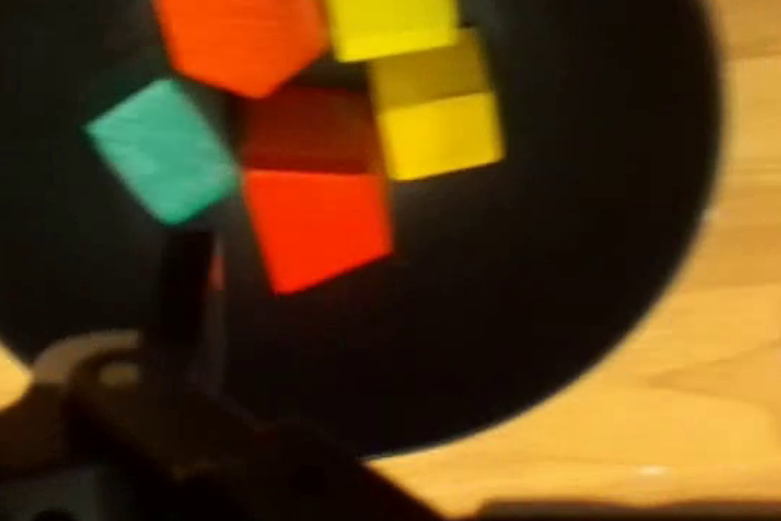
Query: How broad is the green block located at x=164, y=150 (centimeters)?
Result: 2.7 cm or so.
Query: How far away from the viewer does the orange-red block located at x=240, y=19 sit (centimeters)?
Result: I'd estimate 24.3 cm.
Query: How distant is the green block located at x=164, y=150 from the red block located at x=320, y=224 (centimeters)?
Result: About 4.1 cm apart.
